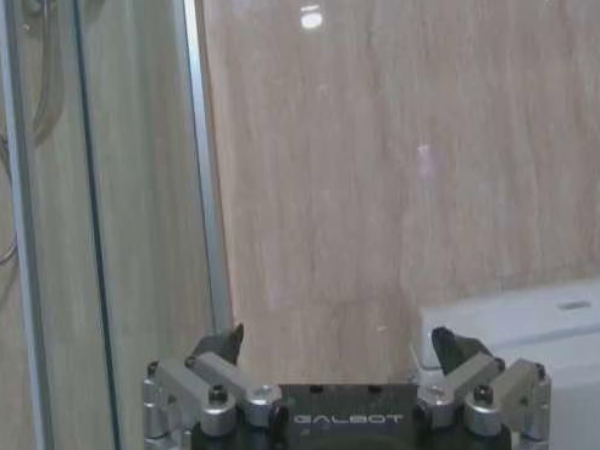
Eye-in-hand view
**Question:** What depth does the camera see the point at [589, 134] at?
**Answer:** 75.7 centimeters

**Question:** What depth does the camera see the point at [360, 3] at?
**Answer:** 83.0 centimeters

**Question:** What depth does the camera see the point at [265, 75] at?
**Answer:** 85.7 centimeters

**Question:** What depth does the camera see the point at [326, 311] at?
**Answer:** 82.9 centimeters

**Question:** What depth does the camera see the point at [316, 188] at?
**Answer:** 83.4 centimeters

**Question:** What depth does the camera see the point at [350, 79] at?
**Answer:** 82.7 centimeters

